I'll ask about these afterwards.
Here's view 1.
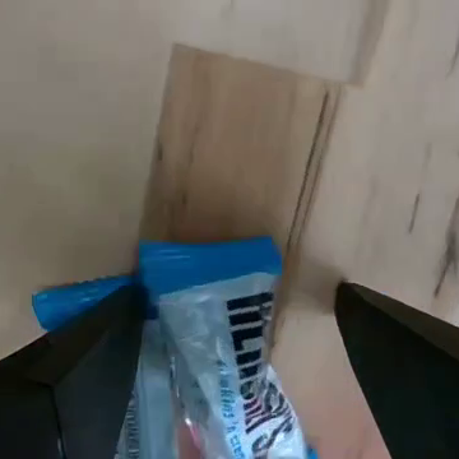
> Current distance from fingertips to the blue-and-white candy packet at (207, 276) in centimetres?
2.3 centimetres, roughly.
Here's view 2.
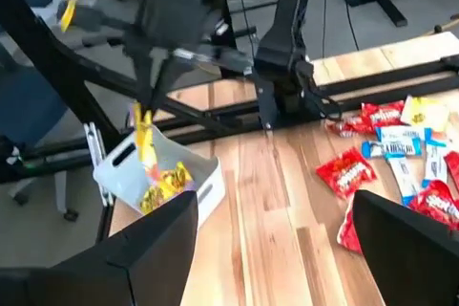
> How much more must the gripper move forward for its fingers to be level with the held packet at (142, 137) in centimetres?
Estimated 24.3 centimetres.
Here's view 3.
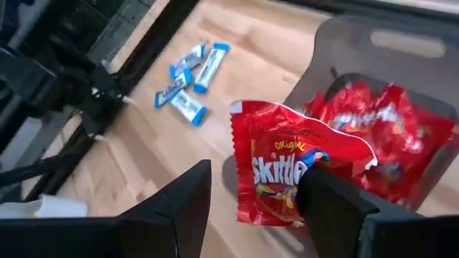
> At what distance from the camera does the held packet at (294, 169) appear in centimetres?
It's 10.5 centimetres away.
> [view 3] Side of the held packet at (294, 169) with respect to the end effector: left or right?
Pretty sure it's right.
